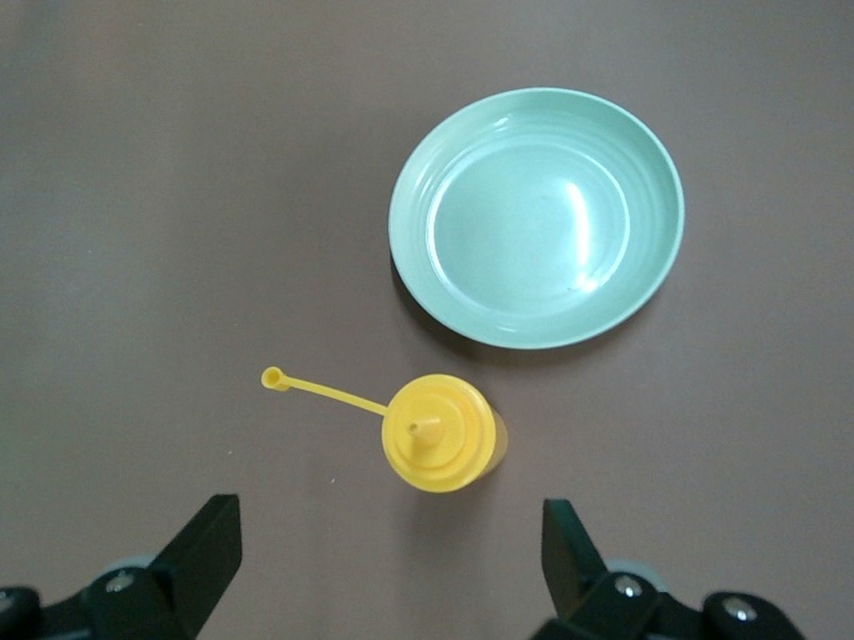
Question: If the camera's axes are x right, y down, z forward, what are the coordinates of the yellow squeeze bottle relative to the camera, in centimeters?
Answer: (0.3, 4.2, 19.7)

